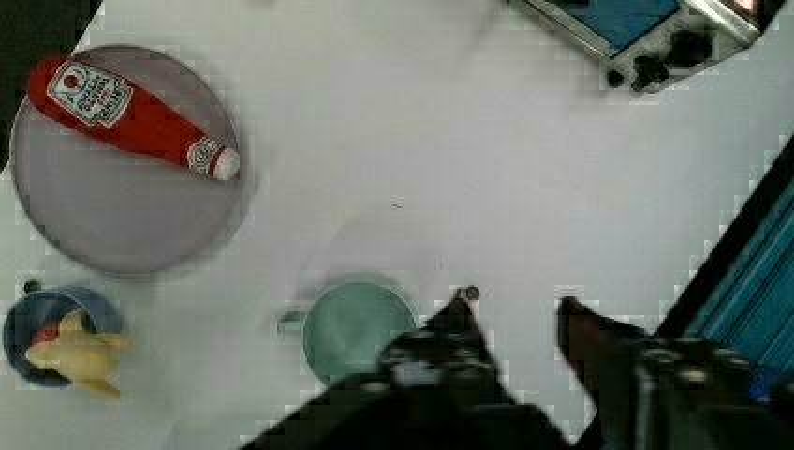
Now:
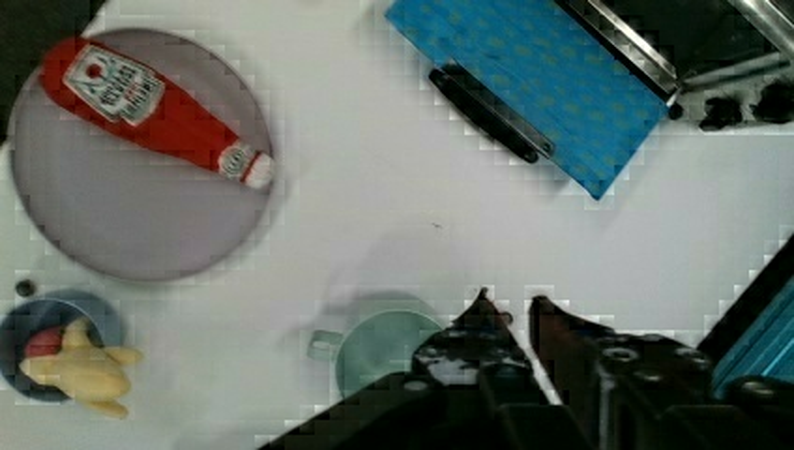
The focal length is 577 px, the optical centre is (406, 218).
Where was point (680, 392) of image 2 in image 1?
on the gripper
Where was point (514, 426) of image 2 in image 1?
on the gripper
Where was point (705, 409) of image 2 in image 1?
on the gripper
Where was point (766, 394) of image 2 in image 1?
on the gripper
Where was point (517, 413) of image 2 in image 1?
on the gripper
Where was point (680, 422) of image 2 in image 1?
on the gripper
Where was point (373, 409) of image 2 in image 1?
on the gripper
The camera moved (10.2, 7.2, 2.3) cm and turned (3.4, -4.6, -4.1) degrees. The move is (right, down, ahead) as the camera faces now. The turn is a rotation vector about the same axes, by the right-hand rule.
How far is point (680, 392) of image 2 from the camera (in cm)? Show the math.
Match in image 1: it moves with the camera, so can't triangulate
Depth ≈ 10.5 cm
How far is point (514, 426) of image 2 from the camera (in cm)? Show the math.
Match in image 1: it moves with the camera, so can't triangulate
Depth ≈ 8.5 cm
